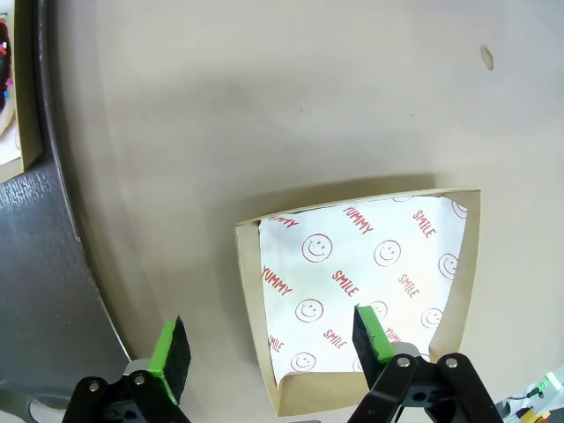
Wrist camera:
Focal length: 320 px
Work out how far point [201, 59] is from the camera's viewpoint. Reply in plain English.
Point [201, 59] appears at a camera distance of 14.8 cm.
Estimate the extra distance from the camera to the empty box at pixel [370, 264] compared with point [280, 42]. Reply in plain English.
The difference in camera distance, the empty box at pixel [370, 264] minus point [280, 42], is 4.0 cm.
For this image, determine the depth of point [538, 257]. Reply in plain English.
As far as I can tell, point [538, 257] is 20.1 cm from the camera.
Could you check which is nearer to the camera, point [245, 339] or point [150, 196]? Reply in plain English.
In the depth comparison of point [245, 339] and point [150, 196], the closer one is point [150, 196].
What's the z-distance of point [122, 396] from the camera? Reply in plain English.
The camera sees point [122, 396] at a depth of 8.2 cm.
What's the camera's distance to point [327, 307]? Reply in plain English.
Along the camera's viewing axis, point [327, 307] is 19.6 cm out.
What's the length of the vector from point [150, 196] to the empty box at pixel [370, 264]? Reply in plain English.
The 3D distance between point [150, 196] and the empty box at pixel [370, 264] comes to 13.6 cm.
